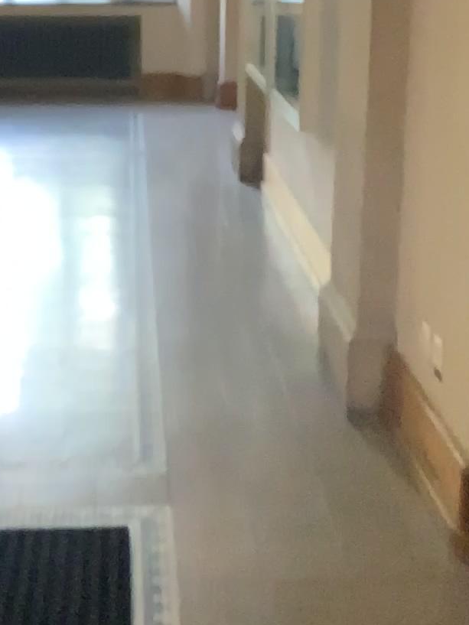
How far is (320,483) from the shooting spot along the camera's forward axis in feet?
11.2

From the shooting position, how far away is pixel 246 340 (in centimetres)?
449

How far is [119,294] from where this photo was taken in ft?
16.2

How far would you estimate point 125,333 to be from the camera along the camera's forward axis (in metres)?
4.52

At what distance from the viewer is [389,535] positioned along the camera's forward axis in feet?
10.3

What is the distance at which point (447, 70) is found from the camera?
10.2 ft

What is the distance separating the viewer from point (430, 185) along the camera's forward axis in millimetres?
3238

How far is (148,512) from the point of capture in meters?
3.23
